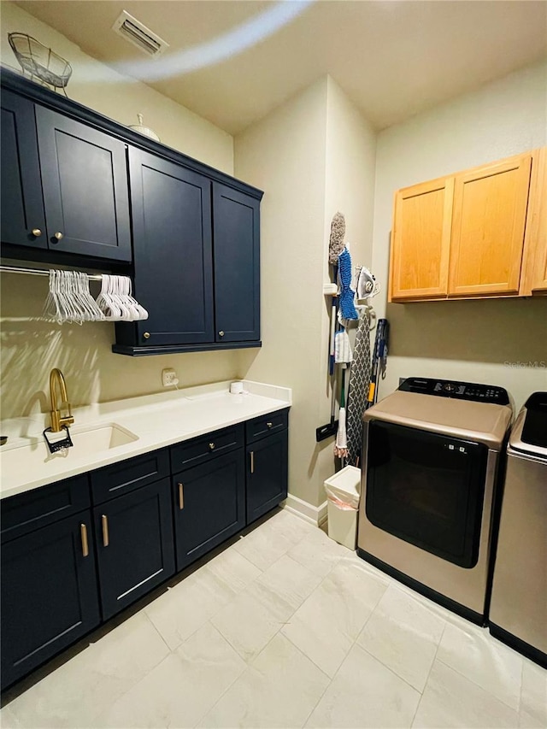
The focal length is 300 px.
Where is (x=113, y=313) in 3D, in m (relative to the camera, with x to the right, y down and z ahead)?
(-0.77, -0.25, 1.43)

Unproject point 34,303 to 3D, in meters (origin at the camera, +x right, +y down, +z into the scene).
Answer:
(-1.20, -0.31, 1.49)

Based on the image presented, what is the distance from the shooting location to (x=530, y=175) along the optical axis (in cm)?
153

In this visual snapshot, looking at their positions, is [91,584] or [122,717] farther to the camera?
[91,584]

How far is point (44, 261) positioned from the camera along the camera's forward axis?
59.5 inches

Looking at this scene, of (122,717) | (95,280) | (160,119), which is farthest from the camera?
(160,119)

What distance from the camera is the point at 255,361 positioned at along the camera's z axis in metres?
2.42

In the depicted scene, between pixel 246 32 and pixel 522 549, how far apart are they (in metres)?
2.78

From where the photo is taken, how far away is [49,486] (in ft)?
3.74

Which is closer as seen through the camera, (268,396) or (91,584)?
(91,584)

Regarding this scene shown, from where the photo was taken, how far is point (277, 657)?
1.29 meters

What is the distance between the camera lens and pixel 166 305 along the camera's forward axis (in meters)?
1.72

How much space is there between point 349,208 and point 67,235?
1735mm

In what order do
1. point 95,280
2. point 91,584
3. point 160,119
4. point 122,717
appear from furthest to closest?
point 160,119
point 95,280
point 91,584
point 122,717

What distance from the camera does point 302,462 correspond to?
2176 millimetres

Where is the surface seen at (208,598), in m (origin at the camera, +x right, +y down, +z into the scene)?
(-0.34, 1.23, 1.55)

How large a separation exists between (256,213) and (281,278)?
52 cm

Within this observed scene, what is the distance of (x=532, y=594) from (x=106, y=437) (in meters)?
2.18

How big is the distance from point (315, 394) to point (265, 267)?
3.39 ft

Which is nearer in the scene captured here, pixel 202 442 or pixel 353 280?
pixel 202 442

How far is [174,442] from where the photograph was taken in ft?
4.93

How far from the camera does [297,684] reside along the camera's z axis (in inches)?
47.1

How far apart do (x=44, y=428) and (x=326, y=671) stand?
5.65 ft
